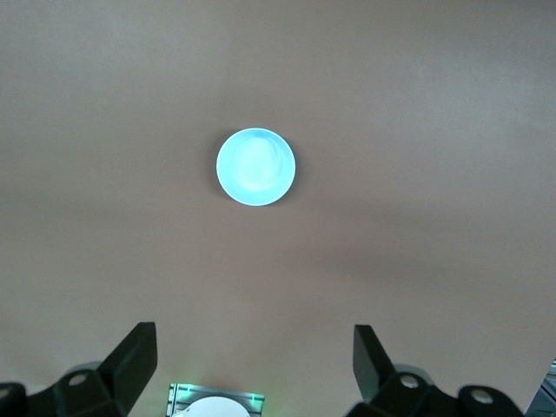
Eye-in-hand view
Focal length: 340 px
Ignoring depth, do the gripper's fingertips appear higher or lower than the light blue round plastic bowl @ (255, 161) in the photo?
lower
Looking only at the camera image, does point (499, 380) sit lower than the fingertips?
yes
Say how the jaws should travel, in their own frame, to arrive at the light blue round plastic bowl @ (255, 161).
1.0 inches to the left, 3.7 inches up, 15.8 inches forward
